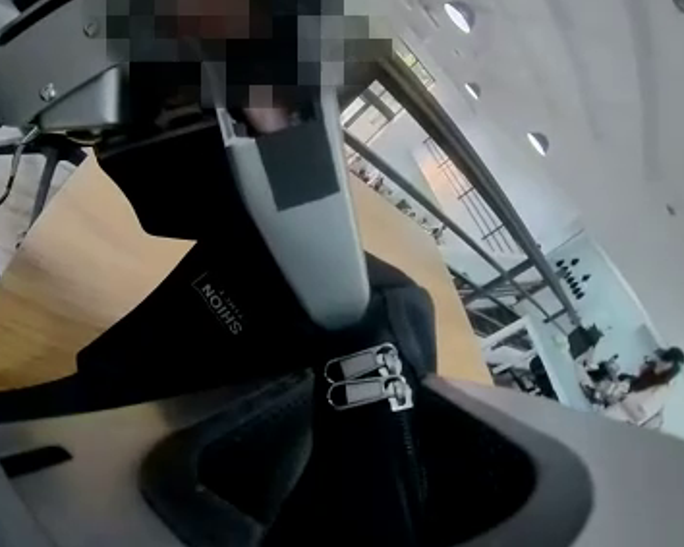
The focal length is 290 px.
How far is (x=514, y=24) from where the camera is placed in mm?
3115

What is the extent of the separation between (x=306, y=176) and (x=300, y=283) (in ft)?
0.135

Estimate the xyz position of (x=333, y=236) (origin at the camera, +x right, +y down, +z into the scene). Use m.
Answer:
(-0.003, -0.014, 0.108)

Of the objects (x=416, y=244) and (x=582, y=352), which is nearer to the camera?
(x=416, y=244)

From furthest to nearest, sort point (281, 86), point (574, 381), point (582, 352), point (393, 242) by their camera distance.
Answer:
point (582, 352), point (574, 381), point (393, 242), point (281, 86)

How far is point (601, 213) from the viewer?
14.759 feet

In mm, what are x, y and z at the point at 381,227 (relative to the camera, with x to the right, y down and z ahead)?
(85, -100, 619)

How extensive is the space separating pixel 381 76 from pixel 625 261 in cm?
632.7

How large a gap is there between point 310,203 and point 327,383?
6.4 cm

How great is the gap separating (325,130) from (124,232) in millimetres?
229

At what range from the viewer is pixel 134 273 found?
216mm

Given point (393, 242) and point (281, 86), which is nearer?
point (281, 86)

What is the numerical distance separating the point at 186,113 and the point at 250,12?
4.6cm

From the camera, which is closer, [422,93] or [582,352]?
[422,93]

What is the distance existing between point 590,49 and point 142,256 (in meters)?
5.042

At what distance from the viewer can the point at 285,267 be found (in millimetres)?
112

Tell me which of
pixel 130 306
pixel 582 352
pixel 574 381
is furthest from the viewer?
pixel 582 352

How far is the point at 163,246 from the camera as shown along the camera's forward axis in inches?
9.72

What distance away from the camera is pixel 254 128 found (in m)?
0.094

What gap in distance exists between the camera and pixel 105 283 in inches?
7.72

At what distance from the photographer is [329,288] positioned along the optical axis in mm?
117

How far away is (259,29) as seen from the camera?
0.252 ft

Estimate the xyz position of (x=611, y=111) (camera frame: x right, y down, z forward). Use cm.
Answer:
(413.9, -235.9, 298.9)
